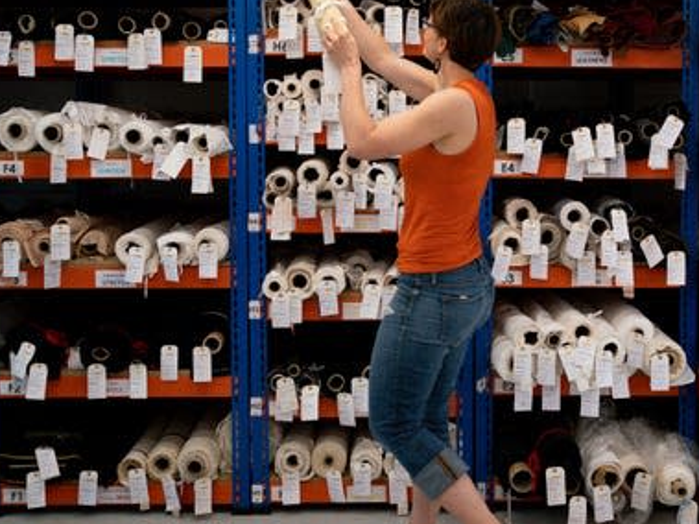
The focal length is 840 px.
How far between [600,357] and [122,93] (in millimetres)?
2814

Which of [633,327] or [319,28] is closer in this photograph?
[319,28]

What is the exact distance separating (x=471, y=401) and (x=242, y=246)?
1.15 m

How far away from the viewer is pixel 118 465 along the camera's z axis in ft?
12.0

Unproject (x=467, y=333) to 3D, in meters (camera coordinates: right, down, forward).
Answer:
(0.37, 0.22, 2.63)

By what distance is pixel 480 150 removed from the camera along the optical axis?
98.1 inches

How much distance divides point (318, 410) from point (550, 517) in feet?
3.53

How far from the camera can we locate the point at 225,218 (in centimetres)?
399

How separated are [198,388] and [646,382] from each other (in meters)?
1.86

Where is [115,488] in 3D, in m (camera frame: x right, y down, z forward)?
(-0.96, 0.93, 3.70)

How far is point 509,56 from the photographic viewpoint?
130 inches

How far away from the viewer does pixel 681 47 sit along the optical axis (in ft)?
10.8

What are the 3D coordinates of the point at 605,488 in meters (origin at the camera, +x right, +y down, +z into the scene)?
(1.00, 0.88, 3.26)

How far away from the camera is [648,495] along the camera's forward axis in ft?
10.7

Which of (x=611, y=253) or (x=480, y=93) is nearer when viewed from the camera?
(x=480, y=93)

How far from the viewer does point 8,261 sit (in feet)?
11.6

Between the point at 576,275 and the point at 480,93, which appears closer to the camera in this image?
the point at 480,93

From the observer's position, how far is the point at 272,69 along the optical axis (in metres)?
4.03

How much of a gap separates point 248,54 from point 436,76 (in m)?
0.95

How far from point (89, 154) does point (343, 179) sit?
103cm

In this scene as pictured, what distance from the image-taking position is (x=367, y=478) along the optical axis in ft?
11.6
